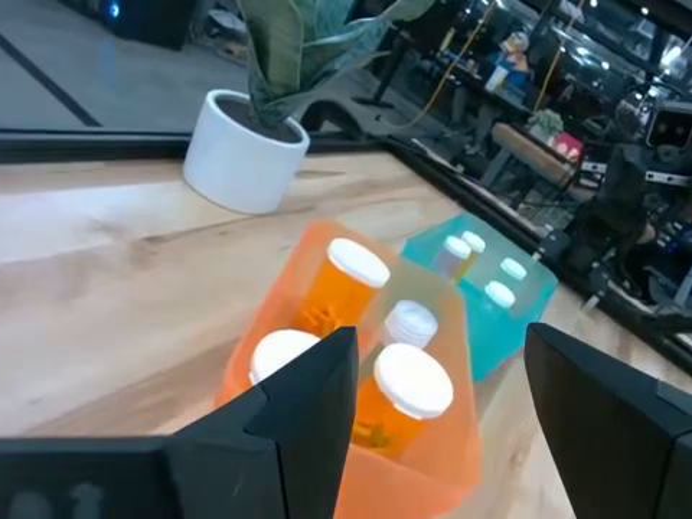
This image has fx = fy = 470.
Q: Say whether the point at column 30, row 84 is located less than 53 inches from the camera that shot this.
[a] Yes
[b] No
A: b
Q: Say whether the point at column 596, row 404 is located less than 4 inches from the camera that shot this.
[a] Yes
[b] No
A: a
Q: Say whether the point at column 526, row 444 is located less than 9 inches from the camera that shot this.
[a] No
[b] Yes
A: a
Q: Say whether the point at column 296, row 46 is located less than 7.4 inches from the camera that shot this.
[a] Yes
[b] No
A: b
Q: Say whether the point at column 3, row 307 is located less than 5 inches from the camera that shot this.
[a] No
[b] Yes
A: a
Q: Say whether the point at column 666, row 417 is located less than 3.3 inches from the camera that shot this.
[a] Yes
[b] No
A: a
